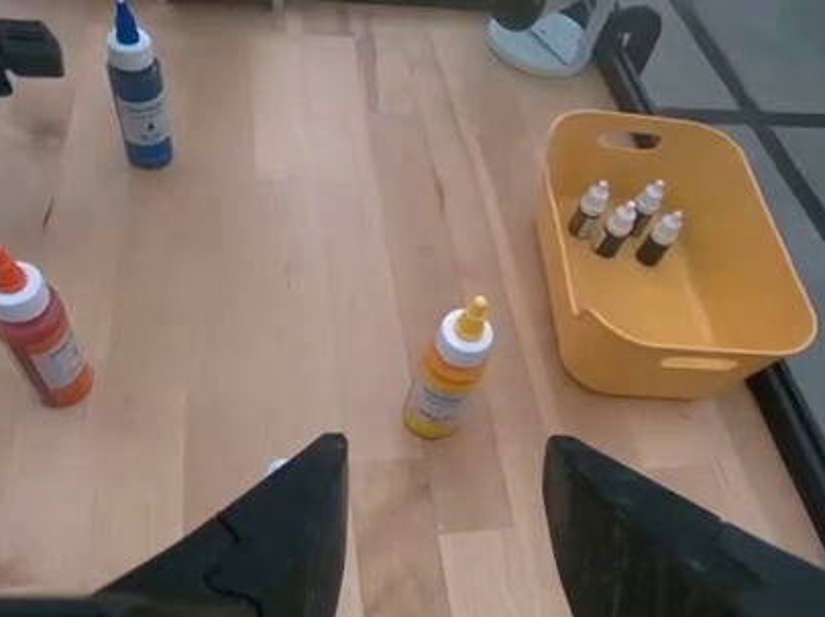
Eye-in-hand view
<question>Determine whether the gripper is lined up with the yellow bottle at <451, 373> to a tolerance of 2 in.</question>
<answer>No.</answer>
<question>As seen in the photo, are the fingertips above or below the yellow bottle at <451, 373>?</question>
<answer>The fingertips appear below the yellow bottle at <451, 373> in the photo.</answer>
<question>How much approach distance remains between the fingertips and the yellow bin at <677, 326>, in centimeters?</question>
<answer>Projected onto the approach axis, the distance from the fingertips to the yellow bin at <677, 326> comes to 36.1 cm.</answer>
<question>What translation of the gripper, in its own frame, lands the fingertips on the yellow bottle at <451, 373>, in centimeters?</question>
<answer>Using the gripper's own axes, the move from the fingertips to the yellow bottle at <451, 373> is 2.4 cm right, 7.2 cm down and 22.6 cm forward.</answer>
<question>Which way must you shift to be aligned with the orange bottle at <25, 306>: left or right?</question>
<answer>Relative to the gripper, the orange bottle at <25, 306> is on the left.</answer>
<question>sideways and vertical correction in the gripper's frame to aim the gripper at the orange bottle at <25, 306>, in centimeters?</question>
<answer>To line the gripper up with the orange bottle at <25, 306> in its own frame, it should move 18.2 cm left and 3.0 cm down.</answer>
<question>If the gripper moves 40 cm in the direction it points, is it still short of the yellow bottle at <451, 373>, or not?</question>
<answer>No.</answer>
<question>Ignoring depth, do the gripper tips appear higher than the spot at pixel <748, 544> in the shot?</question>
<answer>Yes.</answer>
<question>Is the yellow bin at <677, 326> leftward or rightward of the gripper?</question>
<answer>To reach the yellow bin at <677, 326>, the hand has to go right.</answer>
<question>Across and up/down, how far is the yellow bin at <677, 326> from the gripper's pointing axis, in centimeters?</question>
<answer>Aligning the claw with the yellow bin at <677, 326> in the gripper's own frame takes 20.1 cm right and 8.9 cm down.</answer>
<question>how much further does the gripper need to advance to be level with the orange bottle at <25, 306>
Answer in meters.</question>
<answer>Along the tool axis, the orange bottle at <25, 306> sits beyond the tool tip by 0.207 m.</answer>
